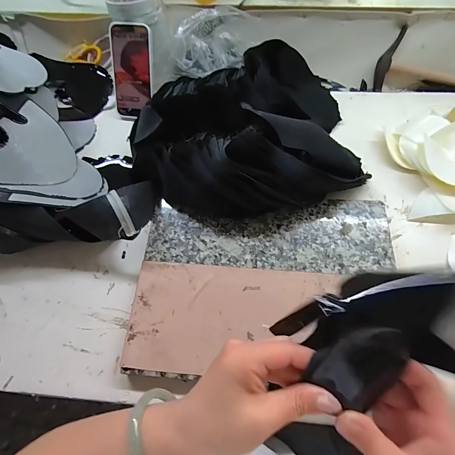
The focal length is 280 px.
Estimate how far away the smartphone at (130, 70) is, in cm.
55.9
